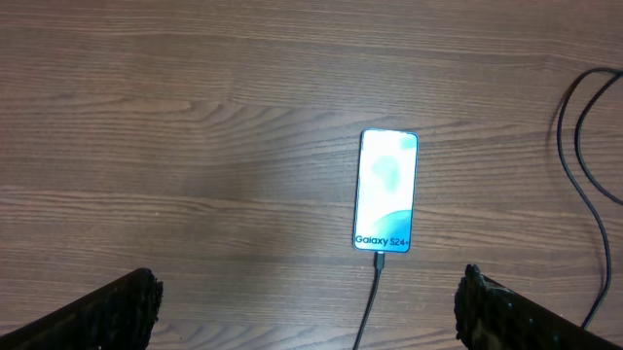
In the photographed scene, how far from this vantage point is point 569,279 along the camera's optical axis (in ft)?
1.433

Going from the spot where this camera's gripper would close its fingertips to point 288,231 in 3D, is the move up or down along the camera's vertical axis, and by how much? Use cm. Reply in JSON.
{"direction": "down", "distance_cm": 3.9}

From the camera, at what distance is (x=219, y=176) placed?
405 mm

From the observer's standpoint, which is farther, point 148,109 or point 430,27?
point 430,27

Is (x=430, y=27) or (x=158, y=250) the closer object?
(x=158, y=250)

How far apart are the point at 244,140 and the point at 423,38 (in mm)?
280

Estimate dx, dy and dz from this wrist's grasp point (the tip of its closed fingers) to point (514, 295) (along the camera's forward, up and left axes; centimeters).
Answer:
(-1.9, 0.5, -5.0)

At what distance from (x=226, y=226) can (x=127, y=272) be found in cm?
13.6

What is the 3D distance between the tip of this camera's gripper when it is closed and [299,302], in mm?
340

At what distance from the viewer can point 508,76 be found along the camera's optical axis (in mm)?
438

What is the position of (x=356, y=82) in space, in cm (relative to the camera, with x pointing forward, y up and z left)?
(42.2, 12.5, -5.9)

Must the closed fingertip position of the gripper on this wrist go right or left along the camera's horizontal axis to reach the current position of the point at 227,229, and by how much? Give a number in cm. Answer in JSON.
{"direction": "left", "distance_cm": 10.8}

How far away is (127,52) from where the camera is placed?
0.401 m

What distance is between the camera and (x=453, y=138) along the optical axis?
16.91 inches

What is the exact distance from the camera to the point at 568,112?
44.3cm

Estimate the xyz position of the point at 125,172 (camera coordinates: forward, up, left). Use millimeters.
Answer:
(397, 4, 236)

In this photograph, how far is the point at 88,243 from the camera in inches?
15.43

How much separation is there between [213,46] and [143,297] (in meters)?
0.388

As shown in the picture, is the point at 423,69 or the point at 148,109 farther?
the point at 423,69

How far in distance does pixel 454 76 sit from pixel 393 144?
5.18 inches

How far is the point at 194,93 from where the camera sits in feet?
1.331

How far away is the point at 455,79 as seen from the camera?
1.418 ft

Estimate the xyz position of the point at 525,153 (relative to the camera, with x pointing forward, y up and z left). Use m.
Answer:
(0.437, 0.031, -0.296)

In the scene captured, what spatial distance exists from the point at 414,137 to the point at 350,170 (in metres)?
0.094

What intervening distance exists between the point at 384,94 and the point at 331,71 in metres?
0.077
